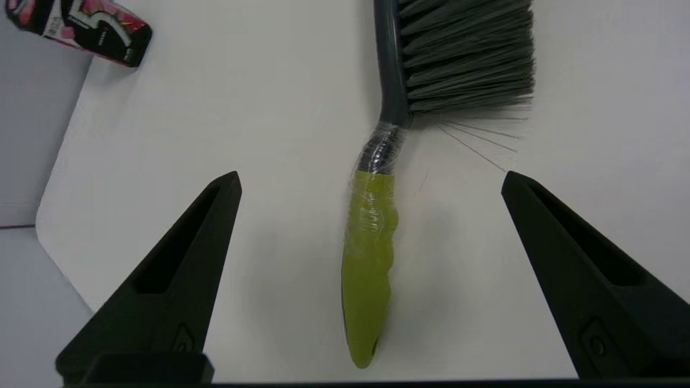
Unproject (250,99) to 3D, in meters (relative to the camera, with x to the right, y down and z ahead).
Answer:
(-0.075, -0.075, 0.261)

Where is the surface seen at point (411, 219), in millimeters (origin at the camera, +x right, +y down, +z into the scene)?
(36, 12, 207)

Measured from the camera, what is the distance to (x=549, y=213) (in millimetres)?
96

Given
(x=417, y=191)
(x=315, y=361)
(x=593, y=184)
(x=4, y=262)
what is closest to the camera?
(x=593, y=184)

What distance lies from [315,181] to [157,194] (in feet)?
0.53

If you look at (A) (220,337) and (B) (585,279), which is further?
(A) (220,337)

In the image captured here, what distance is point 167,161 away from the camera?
29.9cm

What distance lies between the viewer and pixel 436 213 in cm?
20.0

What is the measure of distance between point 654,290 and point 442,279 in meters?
0.13

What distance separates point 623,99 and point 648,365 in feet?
0.48

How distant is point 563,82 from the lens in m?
0.17

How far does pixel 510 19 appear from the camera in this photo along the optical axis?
0.485 feet

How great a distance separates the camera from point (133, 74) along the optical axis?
31.9 centimetres

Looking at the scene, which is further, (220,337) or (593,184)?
(220,337)

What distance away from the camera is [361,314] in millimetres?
193

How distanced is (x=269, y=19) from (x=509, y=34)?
0.18 metres

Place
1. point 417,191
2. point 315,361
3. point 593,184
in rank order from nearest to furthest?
point 593,184, point 417,191, point 315,361

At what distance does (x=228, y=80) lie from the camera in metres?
0.27

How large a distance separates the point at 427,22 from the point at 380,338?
17.8cm

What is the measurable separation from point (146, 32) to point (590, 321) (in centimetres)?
36.6

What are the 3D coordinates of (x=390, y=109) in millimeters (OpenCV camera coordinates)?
(21, -47, 181)

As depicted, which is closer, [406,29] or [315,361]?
[406,29]

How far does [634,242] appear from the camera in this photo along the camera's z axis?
161 millimetres
